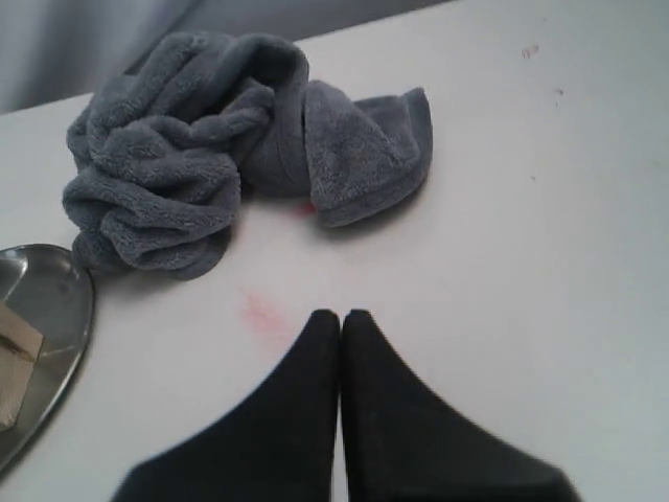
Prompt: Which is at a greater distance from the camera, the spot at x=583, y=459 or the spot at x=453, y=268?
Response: the spot at x=453, y=268

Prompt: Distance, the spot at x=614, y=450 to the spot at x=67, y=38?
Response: around 1004 mm

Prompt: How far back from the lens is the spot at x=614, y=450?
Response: around 252 mm

